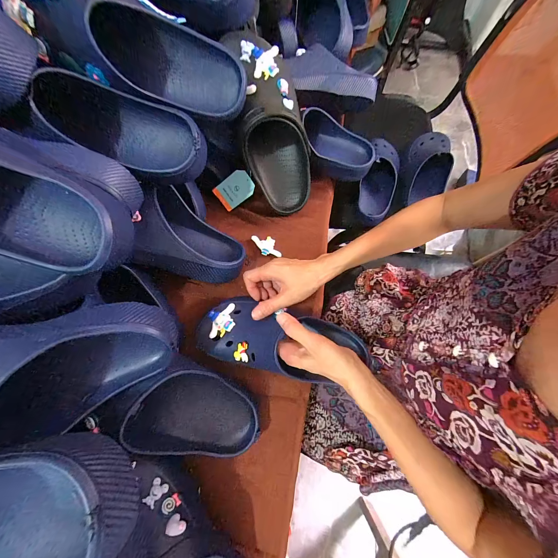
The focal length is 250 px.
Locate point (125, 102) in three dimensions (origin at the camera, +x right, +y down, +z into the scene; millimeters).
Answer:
(-188, -217, 308)

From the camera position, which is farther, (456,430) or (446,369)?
(446,369)

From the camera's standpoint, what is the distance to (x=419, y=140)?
0.723 m

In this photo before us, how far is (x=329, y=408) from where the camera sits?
48.0 cm

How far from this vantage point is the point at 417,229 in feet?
1.214

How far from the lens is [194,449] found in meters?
0.329

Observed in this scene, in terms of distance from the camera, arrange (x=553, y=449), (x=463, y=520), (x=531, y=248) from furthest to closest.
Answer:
(x=463, y=520) > (x=531, y=248) > (x=553, y=449)

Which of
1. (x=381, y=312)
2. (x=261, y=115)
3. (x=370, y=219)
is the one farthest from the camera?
(x=370, y=219)

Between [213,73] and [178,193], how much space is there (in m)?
0.172

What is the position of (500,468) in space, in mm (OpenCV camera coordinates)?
(171, 147, 194)

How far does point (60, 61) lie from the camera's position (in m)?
0.299

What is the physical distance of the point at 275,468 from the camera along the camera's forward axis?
36.3 cm

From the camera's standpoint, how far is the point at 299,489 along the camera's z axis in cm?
88.5

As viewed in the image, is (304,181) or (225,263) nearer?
(225,263)

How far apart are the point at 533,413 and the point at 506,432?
0.080 feet

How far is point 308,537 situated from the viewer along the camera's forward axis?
0.846 meters

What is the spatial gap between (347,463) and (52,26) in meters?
0.742

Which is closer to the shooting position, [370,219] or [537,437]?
[537,437]

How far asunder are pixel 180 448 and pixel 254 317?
0.193m

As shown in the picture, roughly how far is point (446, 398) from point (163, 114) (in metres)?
0.463

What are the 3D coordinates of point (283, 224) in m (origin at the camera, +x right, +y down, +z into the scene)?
(0.009, -0.107, 0.489)

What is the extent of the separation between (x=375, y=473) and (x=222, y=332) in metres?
0.366

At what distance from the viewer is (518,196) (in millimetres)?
270
